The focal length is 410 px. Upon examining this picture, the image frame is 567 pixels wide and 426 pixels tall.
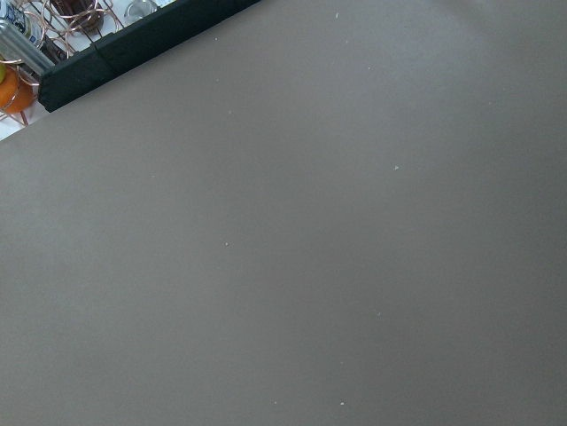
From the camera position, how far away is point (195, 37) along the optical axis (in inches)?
21.19

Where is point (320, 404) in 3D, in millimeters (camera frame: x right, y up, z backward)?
(36, -188, -411)

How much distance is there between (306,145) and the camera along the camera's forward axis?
484mm

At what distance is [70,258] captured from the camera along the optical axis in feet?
1.580

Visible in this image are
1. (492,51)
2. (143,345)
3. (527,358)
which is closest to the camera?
(527,358)

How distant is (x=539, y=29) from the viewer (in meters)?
0.486

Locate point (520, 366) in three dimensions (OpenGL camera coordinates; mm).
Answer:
(229, -146, -398)

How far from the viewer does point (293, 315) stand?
1.428 feet

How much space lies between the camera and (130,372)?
1.444ft

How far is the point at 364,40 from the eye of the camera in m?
0.510

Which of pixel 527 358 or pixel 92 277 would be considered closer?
pixel 527 358

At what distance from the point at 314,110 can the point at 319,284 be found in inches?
8.12

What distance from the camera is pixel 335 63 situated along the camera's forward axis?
19.94 inches

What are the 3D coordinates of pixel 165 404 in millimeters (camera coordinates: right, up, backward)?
(-123, -196, -428)

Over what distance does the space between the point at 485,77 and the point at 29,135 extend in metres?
0.569

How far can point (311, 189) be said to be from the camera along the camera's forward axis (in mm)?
469

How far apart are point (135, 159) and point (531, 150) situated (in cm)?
45.6

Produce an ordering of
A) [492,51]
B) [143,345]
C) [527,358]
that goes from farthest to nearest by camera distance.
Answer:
[492,51]
[143,345]
[527,358]

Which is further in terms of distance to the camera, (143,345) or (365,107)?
(365,107)

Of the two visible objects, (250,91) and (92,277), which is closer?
(92,277)

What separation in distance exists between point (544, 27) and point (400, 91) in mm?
187

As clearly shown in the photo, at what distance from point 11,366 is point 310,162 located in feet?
1.335

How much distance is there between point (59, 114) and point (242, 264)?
0.316 metres
